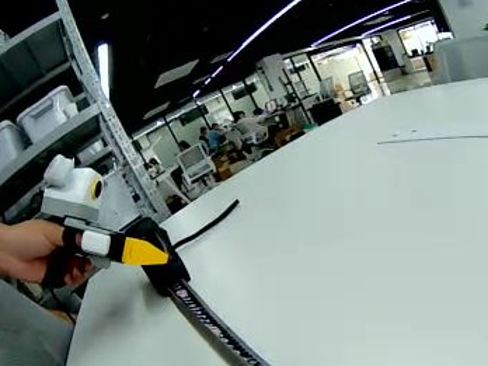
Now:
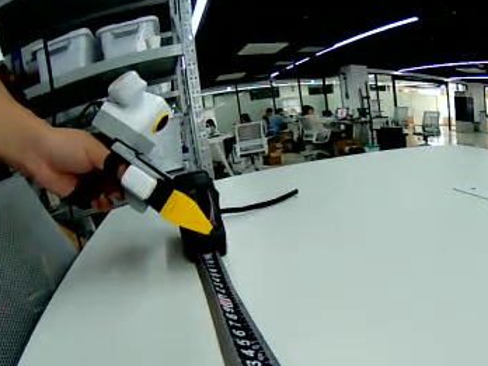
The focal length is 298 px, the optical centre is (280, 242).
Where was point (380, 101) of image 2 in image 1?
[304, 81]
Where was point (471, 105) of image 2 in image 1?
[391, 52]
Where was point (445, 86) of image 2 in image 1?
[360, 44]
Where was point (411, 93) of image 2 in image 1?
[330, 62]
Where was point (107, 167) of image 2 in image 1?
[66, 241]
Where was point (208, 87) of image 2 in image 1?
[139, 129]
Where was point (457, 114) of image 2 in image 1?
[381, 65]
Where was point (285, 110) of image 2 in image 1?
[218, 123]
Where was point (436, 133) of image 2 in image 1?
[367, 91]
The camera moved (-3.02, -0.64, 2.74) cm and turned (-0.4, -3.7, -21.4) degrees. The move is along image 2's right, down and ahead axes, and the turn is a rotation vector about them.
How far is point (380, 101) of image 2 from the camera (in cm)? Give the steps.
Match in image 1: (304, 81)
Lens distortion: too large to triangulate
Estimated depth: about 513.9 cm
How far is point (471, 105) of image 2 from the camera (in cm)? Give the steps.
Match in image 1: (391, 52)
Lens distortion: too large to triangulate
Estimated depth: about 475.2 cm
